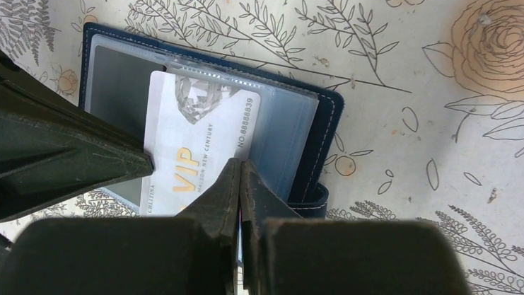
<question>Align with the thin credit card seen at (201, 111): left or right?</question>
<answer>left</answer>
<question>Should the hand be moved left or right to match up with the card holder seen at (113, 89)?</question>
<answer>left</answer>
<question>How far does the hand have to reach forward to get level with the thin credit card seen at (201, 111)?</question>
<answer>2.1 cm</answer>
